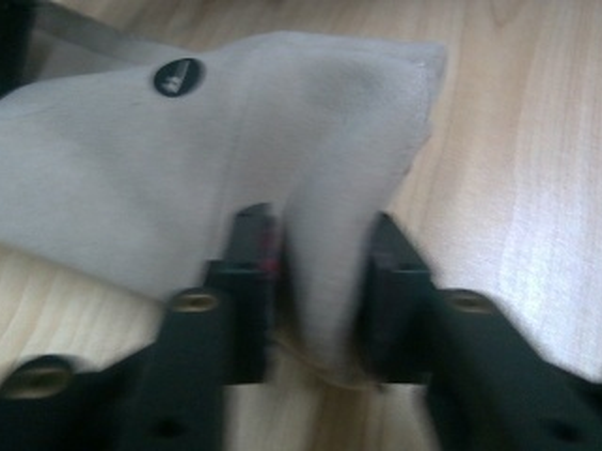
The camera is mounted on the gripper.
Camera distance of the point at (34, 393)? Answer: 53 mm
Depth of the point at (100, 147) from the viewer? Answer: 130 mm
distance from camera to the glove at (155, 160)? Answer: 123 mm
